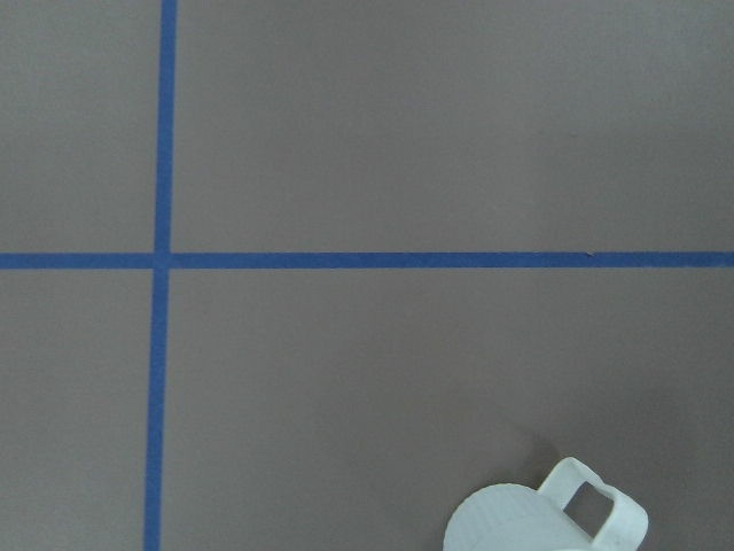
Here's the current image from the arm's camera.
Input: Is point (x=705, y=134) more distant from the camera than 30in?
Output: no
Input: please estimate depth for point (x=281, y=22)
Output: 13in
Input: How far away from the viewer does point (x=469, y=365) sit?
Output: 13in
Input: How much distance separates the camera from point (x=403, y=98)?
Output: 13in
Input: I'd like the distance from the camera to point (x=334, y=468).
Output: 13in
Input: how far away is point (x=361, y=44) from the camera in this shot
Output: 13in
